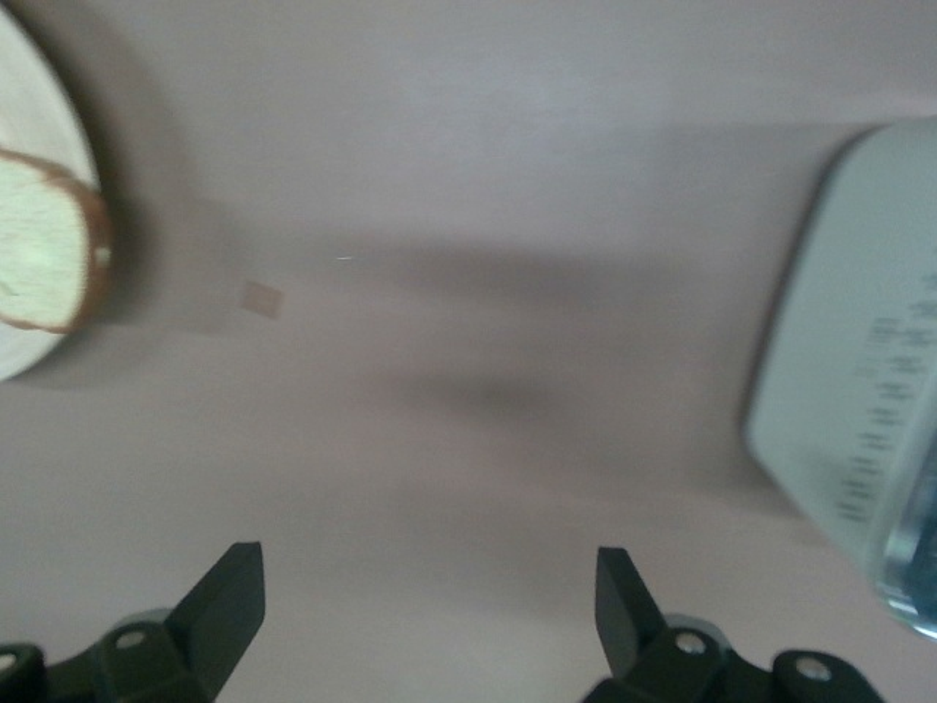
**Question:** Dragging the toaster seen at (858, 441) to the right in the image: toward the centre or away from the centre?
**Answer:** away from the centre

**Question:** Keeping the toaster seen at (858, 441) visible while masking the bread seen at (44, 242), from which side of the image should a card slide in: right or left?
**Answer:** left

